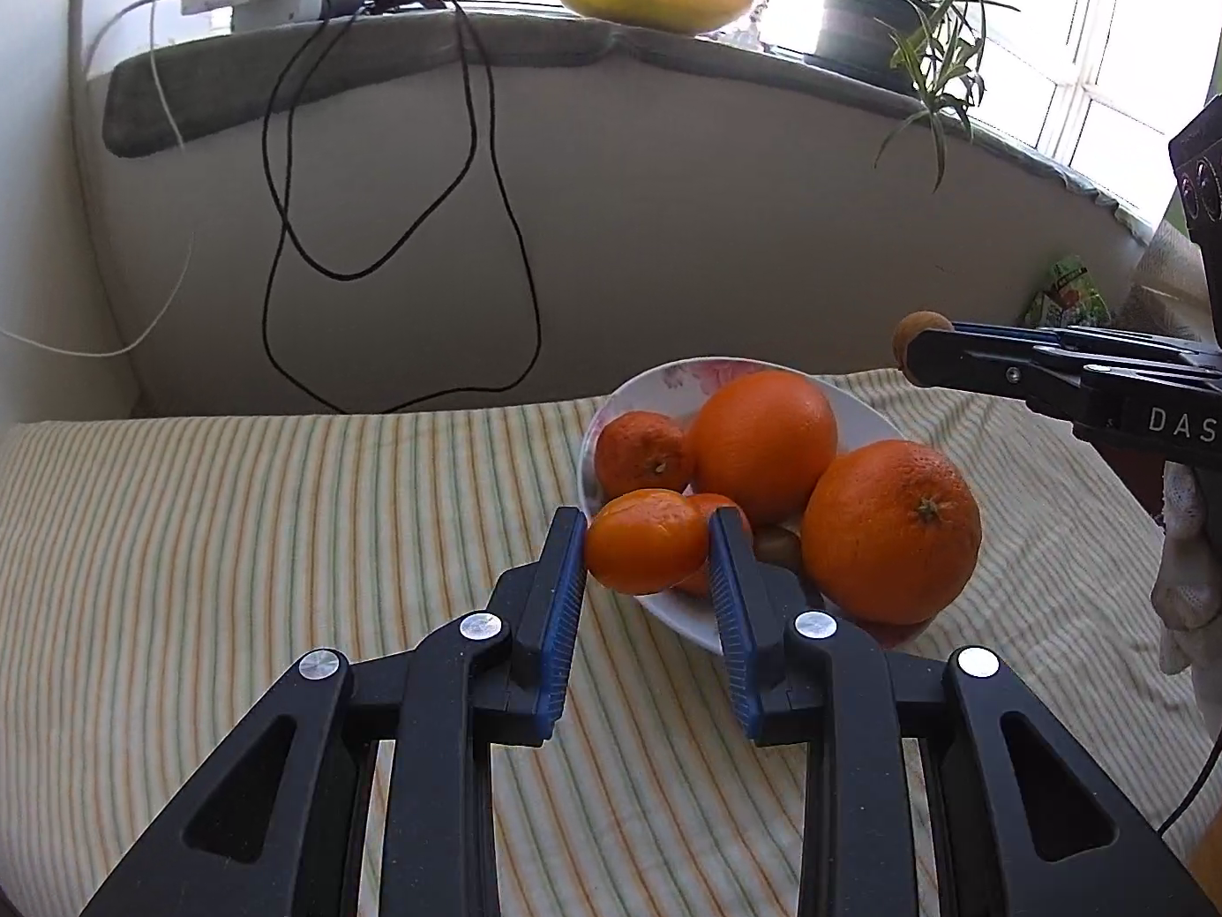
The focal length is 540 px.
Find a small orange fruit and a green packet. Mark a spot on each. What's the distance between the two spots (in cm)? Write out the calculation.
Small orange fruit: pixel (646, 539), depth ~ 11.0 cm
Green packet: pixel (1067, 301), depth ~ 64.5 cm
Offset across the image ~ 66.3 cm
Depth offset = 64.5 - 11.0 = 53.5 cm
Total distance = sqrt(offset across the image**2 + depth offset**2) = sqrt(66.3**2 + 53.5**2) = 85.2 cm
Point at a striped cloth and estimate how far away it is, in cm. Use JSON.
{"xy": [356, 515], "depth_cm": 20.9}
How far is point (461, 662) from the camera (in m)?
0.068
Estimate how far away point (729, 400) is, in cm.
22.3
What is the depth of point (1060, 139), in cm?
143.0
